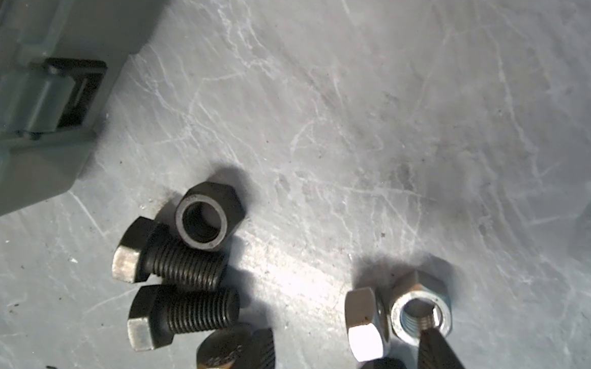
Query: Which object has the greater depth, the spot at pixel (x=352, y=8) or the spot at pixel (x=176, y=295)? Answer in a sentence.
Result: Of the spot at pixel (x=352, y=8) and the spot at pixel (x=176, y=295), the one with the larger depth is the spot at pixel (x=176, y=295).
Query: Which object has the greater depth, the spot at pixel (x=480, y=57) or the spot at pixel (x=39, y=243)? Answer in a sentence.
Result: Of the spot at pixel (x=480, y=57) and the spot at pixel (x=39, y=243), the one with the larger depth is the spot at pixel (x=39, y=243).
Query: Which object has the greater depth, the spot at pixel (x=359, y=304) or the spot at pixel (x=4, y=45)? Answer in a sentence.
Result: Of the spot at pixel (x=359, y=304) and the spot at pixel (x=4, y=45), the one with the larger depth is the spot at pixel (x=359, y=304).
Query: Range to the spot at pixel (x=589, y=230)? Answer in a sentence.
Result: The spot at pixel (x=589, y=230) has a depth from the camera of 4.7 inches.
